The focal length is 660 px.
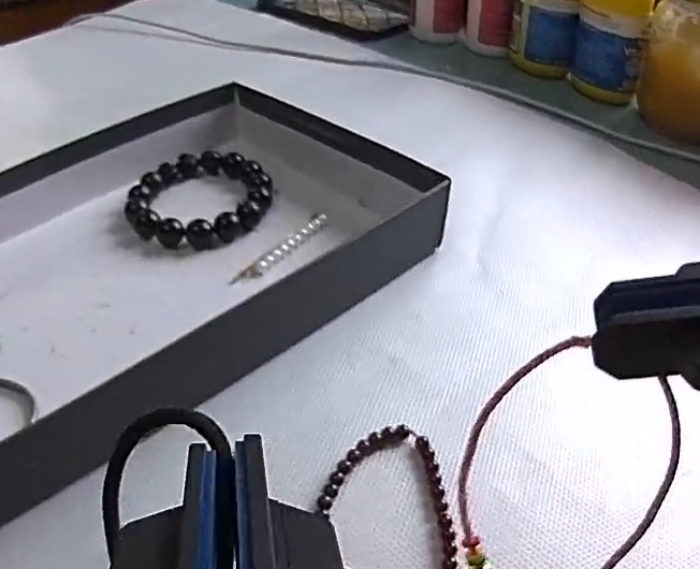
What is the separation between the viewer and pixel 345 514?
0.731 ft

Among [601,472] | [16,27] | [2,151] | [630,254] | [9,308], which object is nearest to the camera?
[601,472]

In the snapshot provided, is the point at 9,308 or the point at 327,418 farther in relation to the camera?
the point at 9,308

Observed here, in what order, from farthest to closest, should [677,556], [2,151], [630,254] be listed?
1. [2,151]
2. [630,254]
3. [677,556]

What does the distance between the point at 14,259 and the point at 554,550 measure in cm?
29.0

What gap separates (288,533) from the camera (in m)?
0.093

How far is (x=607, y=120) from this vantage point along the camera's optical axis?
494 mm

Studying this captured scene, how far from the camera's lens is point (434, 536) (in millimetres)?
218

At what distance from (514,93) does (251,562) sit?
1.602 ft

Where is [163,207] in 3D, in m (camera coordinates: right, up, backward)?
(-0.103, 0.043, -0.358)

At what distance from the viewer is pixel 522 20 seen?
53.3 cm

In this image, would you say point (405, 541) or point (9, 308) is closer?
point (405, 541)

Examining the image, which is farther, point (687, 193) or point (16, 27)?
point (16, 27)

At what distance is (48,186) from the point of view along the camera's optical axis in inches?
13.19

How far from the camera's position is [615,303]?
155mm

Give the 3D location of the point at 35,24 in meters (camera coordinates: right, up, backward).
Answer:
(-0.584, 0.512, -1.099)

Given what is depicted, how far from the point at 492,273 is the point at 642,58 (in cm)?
29.3

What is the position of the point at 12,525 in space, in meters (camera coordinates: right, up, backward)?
(-0.118, -0.087, -0.203)

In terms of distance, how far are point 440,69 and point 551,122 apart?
0.119 m

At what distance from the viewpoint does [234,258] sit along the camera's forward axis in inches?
12.83

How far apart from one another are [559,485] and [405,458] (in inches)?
2.42

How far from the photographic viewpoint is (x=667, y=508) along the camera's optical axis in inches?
9.01

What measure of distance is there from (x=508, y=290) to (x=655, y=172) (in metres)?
0.200
